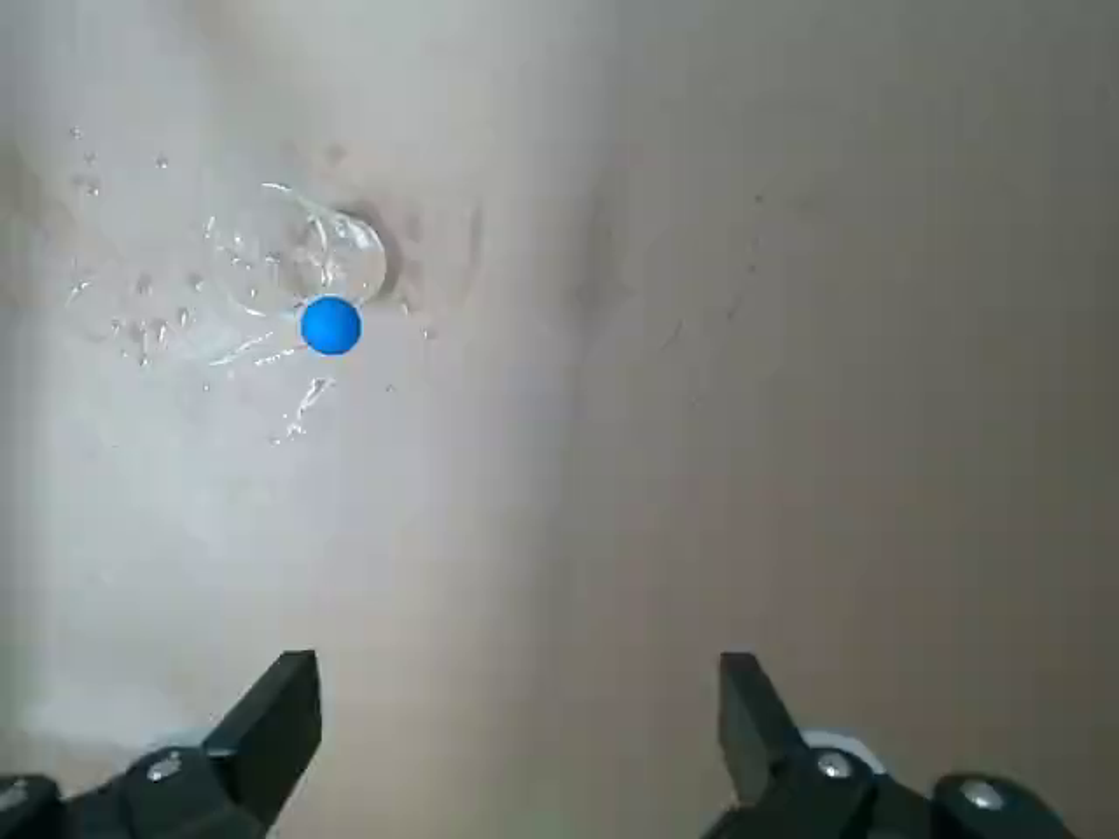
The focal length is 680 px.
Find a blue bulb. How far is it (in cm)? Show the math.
Pixel: (333, 322)
Edges: (301, 325), (361, 325)
Apparent size = 361 - 301 = 60 px
Real size ≈ 3.4 cm
Distance = focal length * real size / apparent size = 680 * 3.4 / 60 = 38.5 cm
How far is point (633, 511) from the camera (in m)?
0.594
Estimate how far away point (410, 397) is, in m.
0.602
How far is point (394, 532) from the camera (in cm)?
62.3
